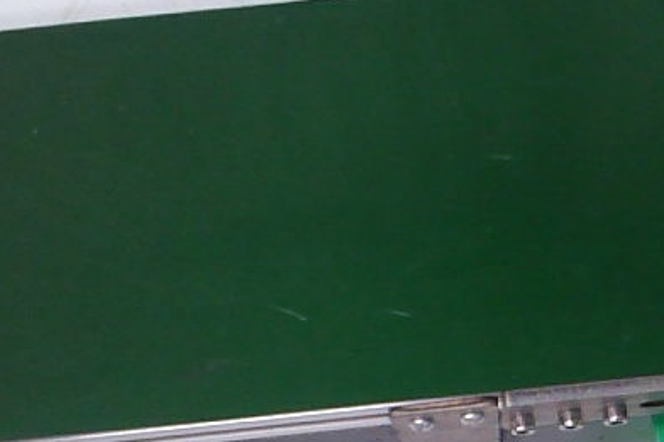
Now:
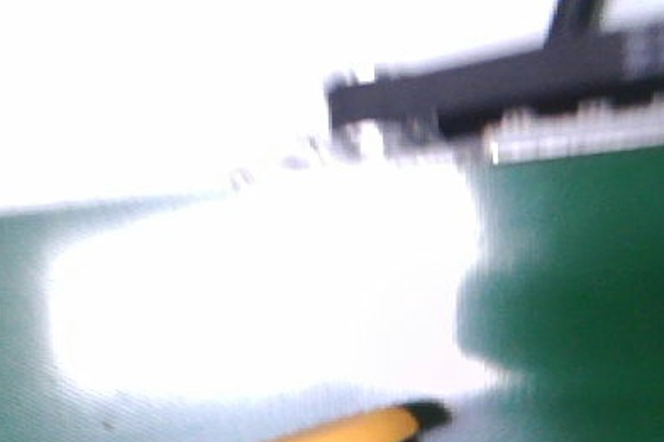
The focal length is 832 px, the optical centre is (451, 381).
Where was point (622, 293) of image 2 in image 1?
[529, 37]
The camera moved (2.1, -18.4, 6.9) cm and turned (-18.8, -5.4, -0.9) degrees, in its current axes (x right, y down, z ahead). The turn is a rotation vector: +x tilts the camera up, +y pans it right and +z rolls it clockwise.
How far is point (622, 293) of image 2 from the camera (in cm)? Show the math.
Match in image 1: (529, 37)
Lens distortion: small
With the camera's turn undone = (529, 37) rotated by (18.8, 5.4, 0.9) degrees = (647, -356)
Disparity in y = -356 - 293 = -649 px
Pixels from centre = -356 - 381 = -737 px
Depth = (focal length · move down - pixels from centre · move ahead) / disparity = (832 · (-18.4) - (-737) · 6.9) / (-649) = (-15308.8 - (-5085.3)) / (-649) = -10223.5 / (-649) = 15.8 cm
